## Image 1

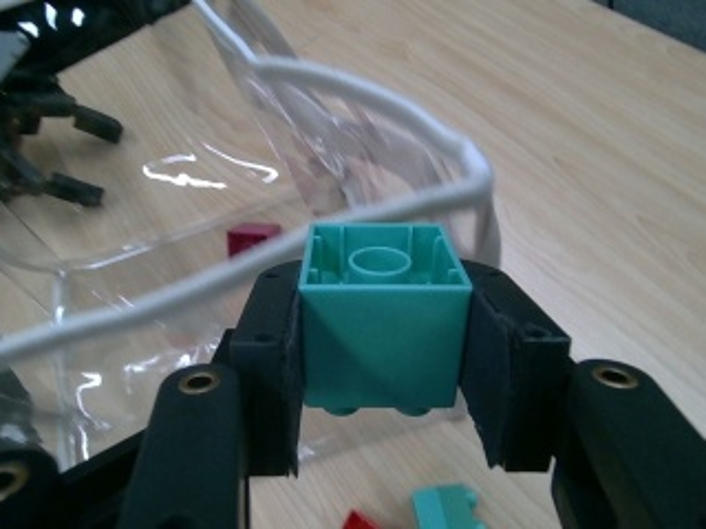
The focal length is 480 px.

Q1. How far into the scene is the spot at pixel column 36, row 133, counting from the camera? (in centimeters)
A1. about 44.5 cm

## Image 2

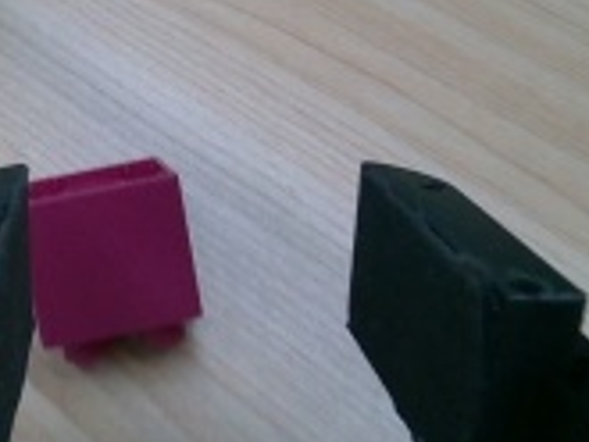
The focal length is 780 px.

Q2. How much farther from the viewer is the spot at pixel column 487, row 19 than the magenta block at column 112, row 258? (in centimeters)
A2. about 7.0 cm

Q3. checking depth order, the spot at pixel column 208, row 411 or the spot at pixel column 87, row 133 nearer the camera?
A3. the spot at pixel column 208, row 411

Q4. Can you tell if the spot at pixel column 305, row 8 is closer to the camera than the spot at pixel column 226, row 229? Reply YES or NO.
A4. NO

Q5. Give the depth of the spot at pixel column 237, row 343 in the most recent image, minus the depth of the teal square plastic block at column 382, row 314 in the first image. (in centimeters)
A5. 7.0 cm

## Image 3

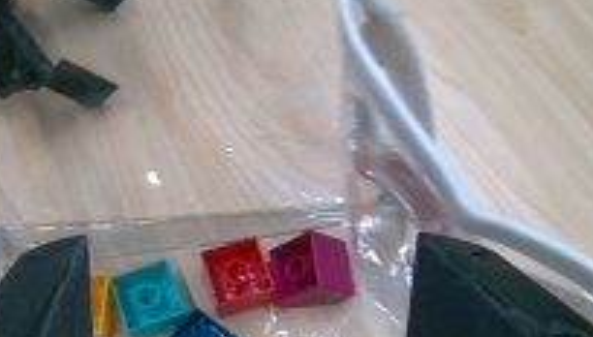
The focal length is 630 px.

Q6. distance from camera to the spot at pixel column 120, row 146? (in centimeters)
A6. about 38.1 cm

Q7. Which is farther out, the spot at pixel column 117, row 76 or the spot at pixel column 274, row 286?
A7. the spot at pixel column 117, row 76

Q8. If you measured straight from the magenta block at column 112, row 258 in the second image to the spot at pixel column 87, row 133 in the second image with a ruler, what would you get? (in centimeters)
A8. about 4.9 cm

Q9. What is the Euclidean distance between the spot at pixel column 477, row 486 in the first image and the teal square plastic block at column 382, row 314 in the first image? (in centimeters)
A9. about 22.1 cm

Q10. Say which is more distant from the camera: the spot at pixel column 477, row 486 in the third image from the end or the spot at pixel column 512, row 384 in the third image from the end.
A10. the spot at pixel column 477, row 486 in the third image from the end

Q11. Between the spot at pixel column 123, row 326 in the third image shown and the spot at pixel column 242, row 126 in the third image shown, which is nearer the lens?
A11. the spot at pixel column 123, row 326 in the third image shown

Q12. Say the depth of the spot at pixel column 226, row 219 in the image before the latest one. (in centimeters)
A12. about 17.6 cm

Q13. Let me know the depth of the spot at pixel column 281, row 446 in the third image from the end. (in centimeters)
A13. about 7.6 cm

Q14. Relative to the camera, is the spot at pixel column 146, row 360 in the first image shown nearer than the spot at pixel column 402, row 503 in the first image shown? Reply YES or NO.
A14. NO

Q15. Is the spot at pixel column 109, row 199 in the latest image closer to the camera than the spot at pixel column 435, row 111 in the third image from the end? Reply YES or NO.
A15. YES

